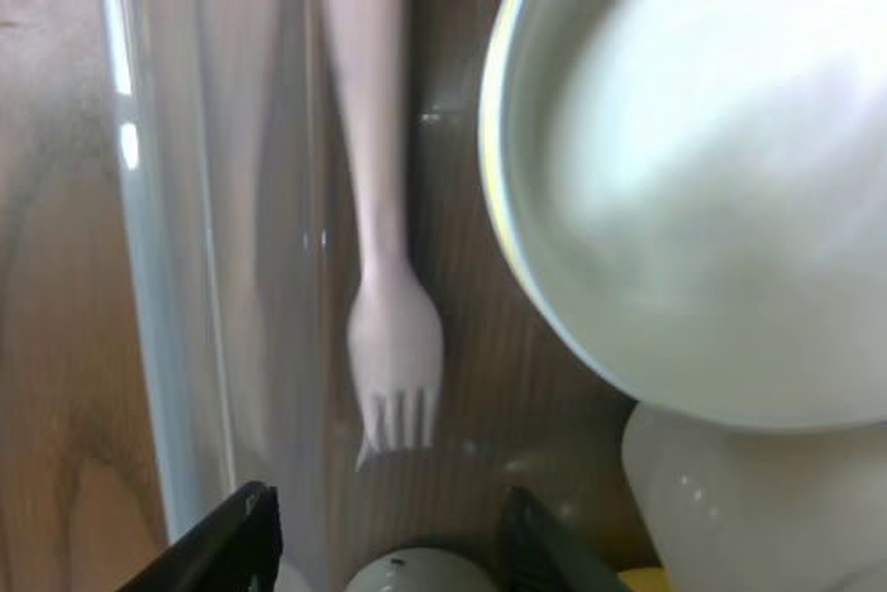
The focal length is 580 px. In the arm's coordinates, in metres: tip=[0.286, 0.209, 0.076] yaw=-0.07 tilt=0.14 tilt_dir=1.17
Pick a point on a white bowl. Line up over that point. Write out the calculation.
White bowl: at (734, 135)
Going straight down, the gripper lands at: (369, 344)
Offset right in the image ≈ 0.100 m
Offset up in the image ≈ 0.064 m
Image right, in the arm's axes = (cos(yaw), sin(yaw)) = (cos(-0.07), sin(-0.07)) = (0.998, -0.070)
Image up, in the arm's axes = (-sin(yaw), cos(yaw)) = (0.070, 0.998)
Move = offset right × image right + offset up × image up = 0.100 × (0.998, -0.070) + 0.064 × (0.070, 0.998) = (0.104, 0.057) m
Goal = tip + move = (0.286, 0.209) + (0.104, 0.057) = (0.390, 0.266) m
Length of the move = √(0.104² + 0.057²) = 0.119 m
Lined up already (within 0.02 m)? 0.119 ≥ 0.02, so no
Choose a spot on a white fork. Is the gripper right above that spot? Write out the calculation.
White fork: at (396, 328)
Going straight down, the gripper lands at: (369, 344)
Offset right in the image ≈ 0.009 m
Offset up in the image ≈ 0.006 m
Image right, in the arm's axes = (cos(yaw), sin(yaw)) = (cos(-0.07), sin(-0.07)) = (0.998, -0.070)
Image up, in the arm's axes = (-sin(yaw), cos(yaw)) = (0.070, 0.998)
Move = offset right × image right + offset up × image up = 0.009 × (0.998, -0.070) + 0.006 × (0.070, 0.998) = (0.009, 0.005) m
Goal = tip + move = (0.286, 0.209) + (0.009, 0.005) = (0.295, 0.214) m
Length of the move = √(0.009² + 0.005²) = 0.010 m
Lined up (within 0.02 m)? 0.010 < 0.02, so yes
